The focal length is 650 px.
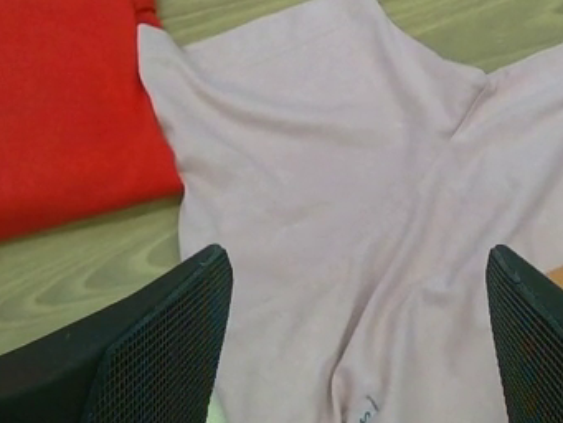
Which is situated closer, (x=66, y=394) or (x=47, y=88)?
(x=66, y=394)

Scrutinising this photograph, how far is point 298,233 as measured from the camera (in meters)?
0.373

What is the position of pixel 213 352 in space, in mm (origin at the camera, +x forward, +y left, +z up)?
(139, 13, -29)

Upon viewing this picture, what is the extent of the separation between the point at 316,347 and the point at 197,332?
0.761ft

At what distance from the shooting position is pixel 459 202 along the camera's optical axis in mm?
367

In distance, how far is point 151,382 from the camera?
0.105 metres

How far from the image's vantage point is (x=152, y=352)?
0.343ft

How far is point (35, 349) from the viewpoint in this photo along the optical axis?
0.096 metres

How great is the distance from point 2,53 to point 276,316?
0.228 metres

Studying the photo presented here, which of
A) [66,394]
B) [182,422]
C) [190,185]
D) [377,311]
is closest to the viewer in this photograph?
[66,394]

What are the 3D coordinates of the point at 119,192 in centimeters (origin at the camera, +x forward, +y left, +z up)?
(37.1, 8.7, 1.1)

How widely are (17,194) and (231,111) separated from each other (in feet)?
0.412

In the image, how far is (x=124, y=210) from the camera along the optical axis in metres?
0.393

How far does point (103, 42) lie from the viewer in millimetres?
402

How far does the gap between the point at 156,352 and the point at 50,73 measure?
13.05 inches

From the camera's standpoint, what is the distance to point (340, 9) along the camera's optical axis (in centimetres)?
42.1

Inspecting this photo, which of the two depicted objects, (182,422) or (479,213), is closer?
(182,422)

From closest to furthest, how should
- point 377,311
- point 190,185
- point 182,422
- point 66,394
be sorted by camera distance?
point 66,394 → point 182,422 → point 377,311 → point 190,185

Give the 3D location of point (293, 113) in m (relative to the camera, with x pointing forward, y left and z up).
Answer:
(0.398, -0.008, 0.060)

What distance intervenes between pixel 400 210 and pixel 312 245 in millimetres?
54

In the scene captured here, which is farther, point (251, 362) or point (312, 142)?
point (312, 142)

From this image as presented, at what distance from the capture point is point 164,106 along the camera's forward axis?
1.266ft

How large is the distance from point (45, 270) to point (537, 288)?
32.9 centimetres
